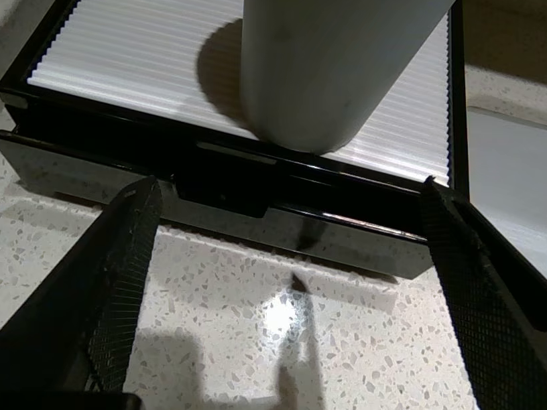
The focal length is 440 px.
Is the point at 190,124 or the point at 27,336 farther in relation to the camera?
the point at 190,124

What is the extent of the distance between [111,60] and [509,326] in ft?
0.630

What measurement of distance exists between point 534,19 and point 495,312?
38.6 cm

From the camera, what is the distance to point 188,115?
19.3 centimetres

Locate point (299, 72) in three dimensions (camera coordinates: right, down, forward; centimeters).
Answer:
(0.9, -4.6, 15.2)

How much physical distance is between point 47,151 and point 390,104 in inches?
6.35

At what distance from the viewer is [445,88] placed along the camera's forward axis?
0.756 feet

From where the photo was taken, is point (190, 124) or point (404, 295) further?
point (404, 295)

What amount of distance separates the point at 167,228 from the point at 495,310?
18.5 centimetres

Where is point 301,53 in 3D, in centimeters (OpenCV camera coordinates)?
(0.9, -4.9, 14.4)

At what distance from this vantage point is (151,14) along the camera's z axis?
0.220 m

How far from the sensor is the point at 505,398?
0.255 feet

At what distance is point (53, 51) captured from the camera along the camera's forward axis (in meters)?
0.199

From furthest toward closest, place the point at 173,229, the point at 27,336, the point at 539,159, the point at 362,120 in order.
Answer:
the point at 539,159, the point at 173,229, the point at 362,120, the point at 27,336

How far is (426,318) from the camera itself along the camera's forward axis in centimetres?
23.9

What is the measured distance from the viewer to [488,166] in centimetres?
38.2

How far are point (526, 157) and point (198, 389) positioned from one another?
0.322m

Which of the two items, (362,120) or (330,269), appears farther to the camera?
(330,269)

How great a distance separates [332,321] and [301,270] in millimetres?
32

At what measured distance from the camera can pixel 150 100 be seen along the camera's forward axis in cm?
19.4

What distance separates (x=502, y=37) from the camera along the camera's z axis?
0.362 meters

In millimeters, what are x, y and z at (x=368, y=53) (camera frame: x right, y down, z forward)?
(30, -48, 140)

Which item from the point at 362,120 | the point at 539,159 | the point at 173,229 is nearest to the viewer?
the point at 362,120
